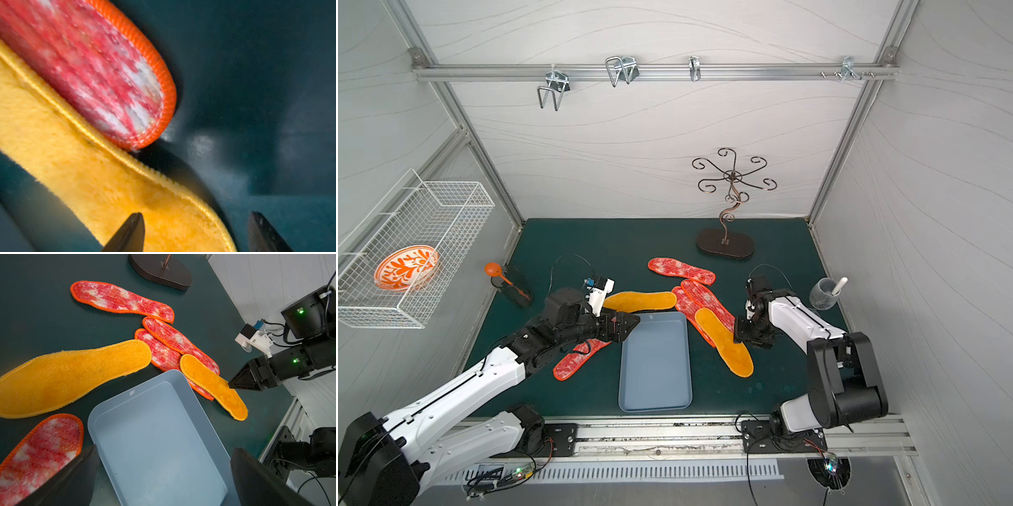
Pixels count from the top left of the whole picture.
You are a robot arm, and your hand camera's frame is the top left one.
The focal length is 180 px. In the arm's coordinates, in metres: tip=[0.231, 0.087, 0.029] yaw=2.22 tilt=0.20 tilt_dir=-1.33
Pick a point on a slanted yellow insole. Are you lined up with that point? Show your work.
Slanted yellow insole: pixel (65, 145)
Where the gripper would land: (196, 206)
Gap right in the picture ≈ -0.073 m
Gap up in the picture ≈ 0.031 m
Picture right, in the arm's axes = (cos(yaw), sin(yaw)) = (cos(2.22), sin(2.22)) = (-0.605, 0.797)
Picture up, in the arm's axes = (-sin(yaw), cos(yaw)) = (-0.797, -0.605)
Move = gap right × picture right + gap up × picture up = -0.073 × (-0.605, 0.797) + 0.031 × (-0.797, -0.605) = (0.019, -0.077) m
Goal = tip + move = (0.231, 0.087) + (0.019, -0.077) = (0.250, 0.010) m
Distance to move = √(0.019² + (-0.077)²) = 0.079 m
Lined up (within 0.02 m)? 0.079 ≥ 0.02, so no
